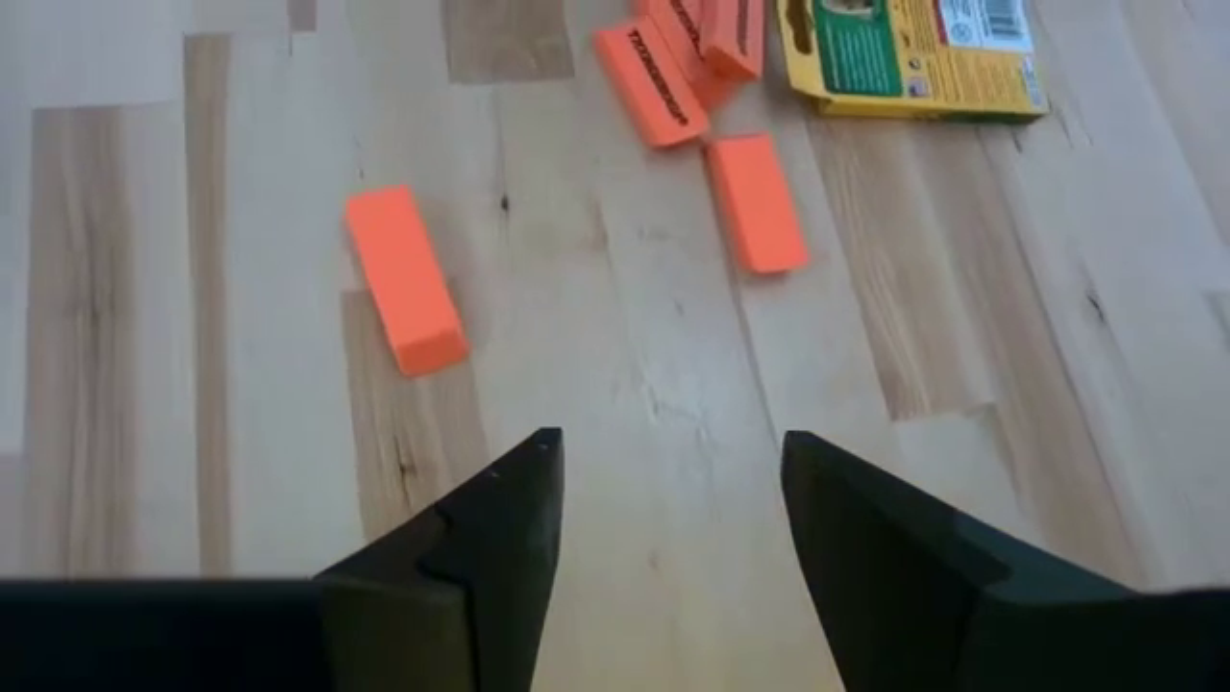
How long is the orange eraser @ <404, 271>, as best you can tell?
Answer: 2.3 inches.
Ignore everything else; how wide is the orange eraser @ <404, 271>?
Answer: 0.8 inches.
From the camera's point of view, is the orange eraser @ <404, 271> or the box @ <894, 58> farther away?
Answer: The box.
